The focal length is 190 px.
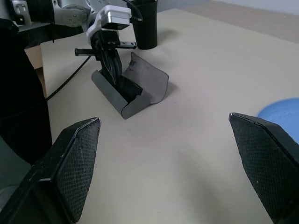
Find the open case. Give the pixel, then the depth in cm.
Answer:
(141, 92), 32.5 cm

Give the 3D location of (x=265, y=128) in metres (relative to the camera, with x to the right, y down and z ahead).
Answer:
(0.048, 0.007, 0.073)

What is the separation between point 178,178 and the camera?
22.7 cm

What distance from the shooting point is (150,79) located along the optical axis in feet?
1.230

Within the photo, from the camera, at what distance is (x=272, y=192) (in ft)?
0.221

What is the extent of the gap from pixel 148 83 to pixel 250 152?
12.02 inches

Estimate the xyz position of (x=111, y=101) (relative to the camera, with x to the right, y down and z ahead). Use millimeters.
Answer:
(-65, -19, 331)

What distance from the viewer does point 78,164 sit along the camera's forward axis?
0.229 ft

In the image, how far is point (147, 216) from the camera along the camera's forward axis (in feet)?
0.657

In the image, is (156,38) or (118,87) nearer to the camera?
(118,87)

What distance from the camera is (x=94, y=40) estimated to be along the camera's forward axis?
1.148ft

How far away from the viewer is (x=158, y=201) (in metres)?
0.210

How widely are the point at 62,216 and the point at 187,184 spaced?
18.2cm

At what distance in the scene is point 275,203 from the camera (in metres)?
0.066

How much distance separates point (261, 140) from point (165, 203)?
0.538 feet

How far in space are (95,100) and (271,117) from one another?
0.308m

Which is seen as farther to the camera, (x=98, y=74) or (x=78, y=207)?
(x=98, y=74)

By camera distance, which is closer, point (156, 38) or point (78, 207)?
point (78, 207)
